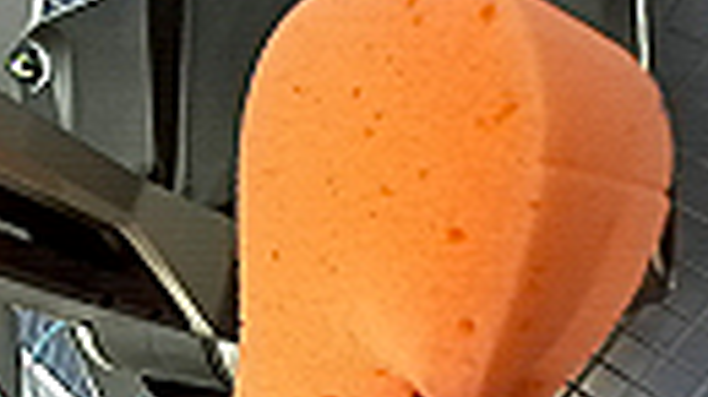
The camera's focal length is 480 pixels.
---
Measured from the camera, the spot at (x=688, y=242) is 53.0 centimeters away.
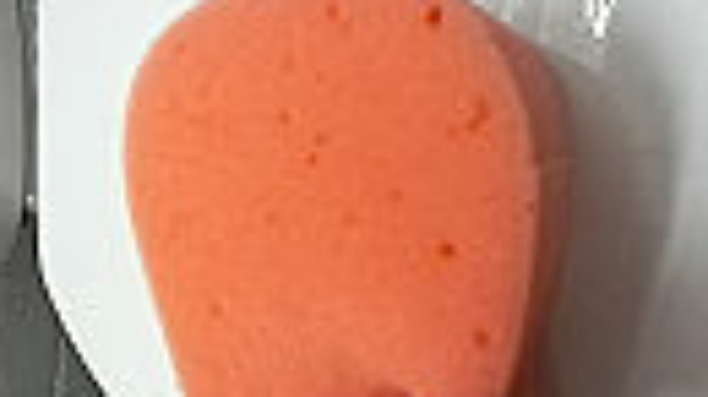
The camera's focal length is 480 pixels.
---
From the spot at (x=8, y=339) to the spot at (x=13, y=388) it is 8.2 centimeters.
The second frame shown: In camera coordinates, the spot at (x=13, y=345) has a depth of 69.9 centimeters.
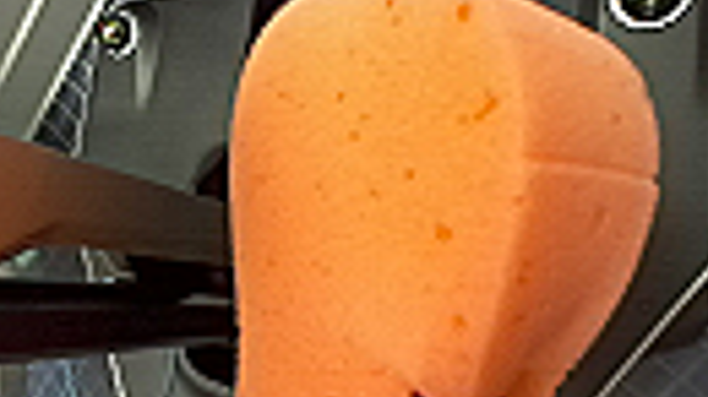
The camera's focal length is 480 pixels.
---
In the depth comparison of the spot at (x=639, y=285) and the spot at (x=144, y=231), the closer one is the spot at (x=144, y=231).
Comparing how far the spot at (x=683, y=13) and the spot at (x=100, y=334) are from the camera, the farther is the spot at (x=683, y=13).
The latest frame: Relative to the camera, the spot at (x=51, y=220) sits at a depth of 16.7 centimeters.
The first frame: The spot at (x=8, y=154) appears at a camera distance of 21.7 centimeters.
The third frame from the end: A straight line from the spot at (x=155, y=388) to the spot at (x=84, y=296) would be 24.6 centimeters long.
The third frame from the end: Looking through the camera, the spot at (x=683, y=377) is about 55.9 centimeters away.
